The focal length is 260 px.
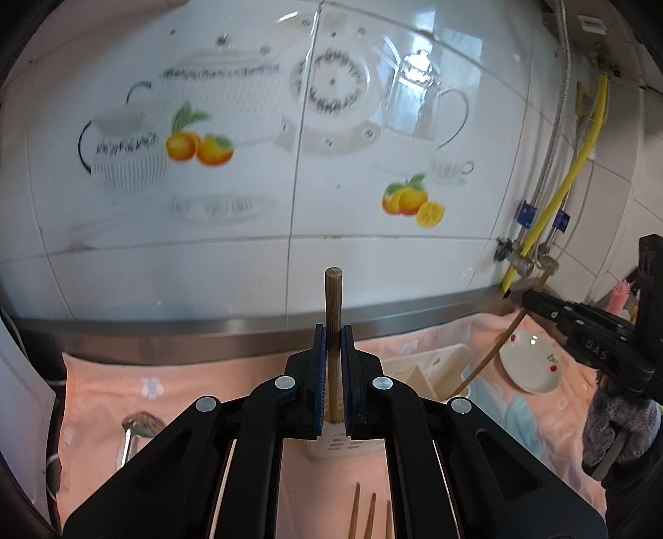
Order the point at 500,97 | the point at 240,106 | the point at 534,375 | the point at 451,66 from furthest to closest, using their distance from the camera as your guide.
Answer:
1. the point at 534,375
2. the point at 500,97
3. the point at 451,66
4. the point at 240,106

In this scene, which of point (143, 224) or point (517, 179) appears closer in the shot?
point (143, 224)

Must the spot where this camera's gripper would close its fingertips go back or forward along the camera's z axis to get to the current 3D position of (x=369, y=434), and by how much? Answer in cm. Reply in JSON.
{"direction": "back", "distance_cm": 6.5}

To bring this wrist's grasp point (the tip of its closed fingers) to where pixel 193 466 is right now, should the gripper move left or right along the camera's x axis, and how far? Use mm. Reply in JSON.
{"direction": "left", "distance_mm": 34}

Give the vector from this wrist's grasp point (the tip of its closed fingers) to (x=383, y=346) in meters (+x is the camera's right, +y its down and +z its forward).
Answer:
(0.076, 0.085, 0.241)

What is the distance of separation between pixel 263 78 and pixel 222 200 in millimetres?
120

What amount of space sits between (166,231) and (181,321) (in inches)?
4.86

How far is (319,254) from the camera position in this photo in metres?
0.291

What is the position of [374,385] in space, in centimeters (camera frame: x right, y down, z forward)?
(1.3, 3.8, 7.7)

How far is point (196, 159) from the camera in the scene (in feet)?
0.626

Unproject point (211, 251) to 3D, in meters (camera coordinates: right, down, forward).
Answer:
(-0.128, -0.018, 0.246)

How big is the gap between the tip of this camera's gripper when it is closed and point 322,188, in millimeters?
164

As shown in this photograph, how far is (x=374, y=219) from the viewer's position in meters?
0.287

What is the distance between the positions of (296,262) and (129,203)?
0.645ft

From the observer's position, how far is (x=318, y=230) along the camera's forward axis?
27.4 cm

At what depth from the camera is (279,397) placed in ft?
0.229

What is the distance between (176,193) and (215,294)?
12.7cm

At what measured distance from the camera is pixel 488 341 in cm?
46.1

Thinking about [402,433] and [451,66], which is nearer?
[402,433]

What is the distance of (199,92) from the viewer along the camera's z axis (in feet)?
0.516

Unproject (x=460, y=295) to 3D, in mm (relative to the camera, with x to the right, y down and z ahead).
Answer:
(229, 49, 421)

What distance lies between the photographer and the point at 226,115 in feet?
0.586

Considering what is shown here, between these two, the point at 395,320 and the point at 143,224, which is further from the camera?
the point at 395,320

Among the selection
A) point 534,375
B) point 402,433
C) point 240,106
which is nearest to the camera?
point 402,433

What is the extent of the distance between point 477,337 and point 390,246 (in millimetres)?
327

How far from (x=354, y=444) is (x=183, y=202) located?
30.3 centimetres

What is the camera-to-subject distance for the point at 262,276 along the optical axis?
0.929 ft
